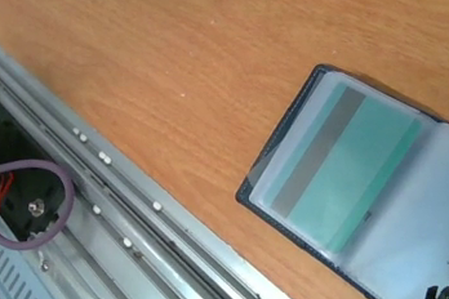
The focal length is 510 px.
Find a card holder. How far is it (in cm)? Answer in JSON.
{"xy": [394, 195], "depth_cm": 26.9}
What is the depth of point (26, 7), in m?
0.55
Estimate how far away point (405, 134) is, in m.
0.27
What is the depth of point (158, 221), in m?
0.38
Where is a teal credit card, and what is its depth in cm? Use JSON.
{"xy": [337, 170], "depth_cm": 28.7}
